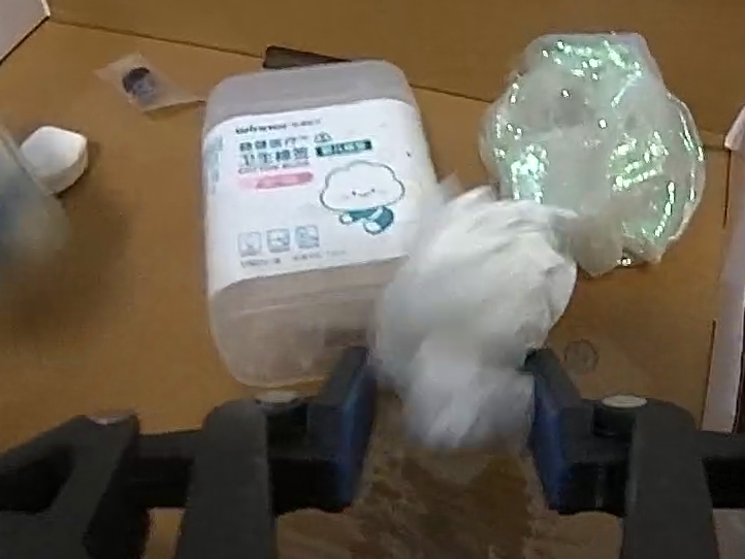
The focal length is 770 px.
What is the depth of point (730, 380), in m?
0.183
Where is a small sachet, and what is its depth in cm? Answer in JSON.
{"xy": [139, 86], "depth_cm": 28.0}
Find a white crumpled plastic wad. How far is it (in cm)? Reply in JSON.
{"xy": [480, 307], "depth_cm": 12.7}
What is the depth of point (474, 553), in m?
0.172
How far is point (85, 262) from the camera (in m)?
0.231
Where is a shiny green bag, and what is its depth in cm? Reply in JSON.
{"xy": [593, 142], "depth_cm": 20.0}
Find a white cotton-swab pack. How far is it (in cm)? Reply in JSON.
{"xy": [310, 194], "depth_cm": 19.3}
